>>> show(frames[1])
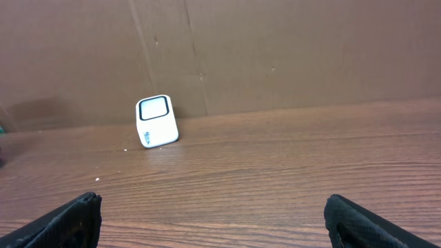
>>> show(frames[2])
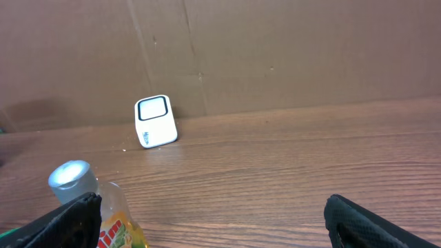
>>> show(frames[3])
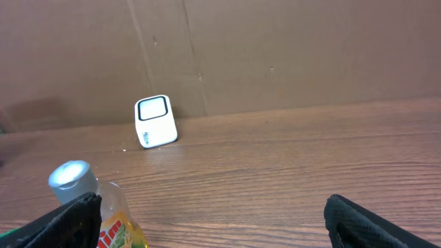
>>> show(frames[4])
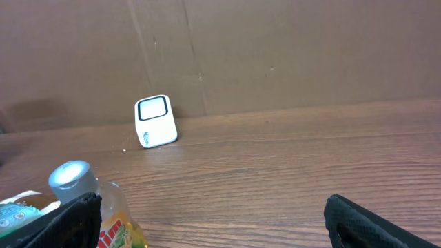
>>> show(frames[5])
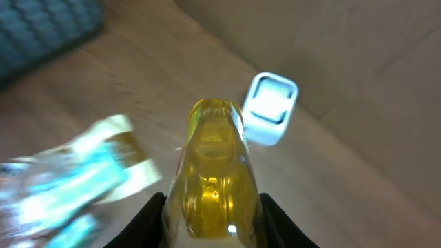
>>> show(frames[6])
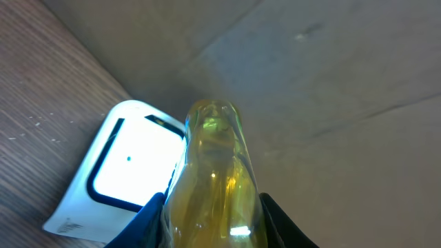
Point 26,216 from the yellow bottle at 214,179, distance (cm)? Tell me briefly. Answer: About 20.3 cm apart.
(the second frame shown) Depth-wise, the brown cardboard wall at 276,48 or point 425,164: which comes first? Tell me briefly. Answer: Point 425,164 is closer.
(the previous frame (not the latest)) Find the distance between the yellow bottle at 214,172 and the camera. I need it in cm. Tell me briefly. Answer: 8.9 cm or so.
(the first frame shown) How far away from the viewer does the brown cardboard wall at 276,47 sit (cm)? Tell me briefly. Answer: Roughly 55.1 cm.
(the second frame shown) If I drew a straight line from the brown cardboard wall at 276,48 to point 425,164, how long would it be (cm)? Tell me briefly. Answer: 37.1 cm or so.
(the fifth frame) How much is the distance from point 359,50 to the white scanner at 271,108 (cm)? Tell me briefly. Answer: Estimated: 17.1 cm.
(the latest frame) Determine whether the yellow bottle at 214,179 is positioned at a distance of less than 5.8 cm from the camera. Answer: no
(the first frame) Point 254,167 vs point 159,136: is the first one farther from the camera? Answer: no
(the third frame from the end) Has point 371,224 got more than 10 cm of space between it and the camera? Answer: no
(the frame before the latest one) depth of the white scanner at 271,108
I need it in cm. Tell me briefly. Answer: Close to 42.5 cm.
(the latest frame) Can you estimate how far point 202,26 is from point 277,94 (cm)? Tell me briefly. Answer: Best guess: 10.5 cm.
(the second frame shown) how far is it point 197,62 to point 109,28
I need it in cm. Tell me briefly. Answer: approx 25.3 cm
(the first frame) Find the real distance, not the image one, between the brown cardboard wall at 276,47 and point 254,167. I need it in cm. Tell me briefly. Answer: The distance is about 31.1 cm.
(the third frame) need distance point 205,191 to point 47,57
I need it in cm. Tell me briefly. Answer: That's roughly 65.4 cm.
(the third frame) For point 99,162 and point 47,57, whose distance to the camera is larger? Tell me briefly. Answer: Point 47,57 is further away.
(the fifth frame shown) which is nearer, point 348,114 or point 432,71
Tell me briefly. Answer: That would be point 432,71.
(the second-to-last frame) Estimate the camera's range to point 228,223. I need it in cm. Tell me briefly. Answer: I'd estimate 7.9 cm.
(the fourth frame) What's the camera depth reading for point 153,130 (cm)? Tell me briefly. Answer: Roughly 52.4 cm from the viewpoint.
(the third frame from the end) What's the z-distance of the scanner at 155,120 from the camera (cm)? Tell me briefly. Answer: 52.6 cm from the camera.
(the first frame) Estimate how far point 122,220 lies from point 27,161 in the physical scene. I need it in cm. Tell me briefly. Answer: Looks like 42.9 cm.
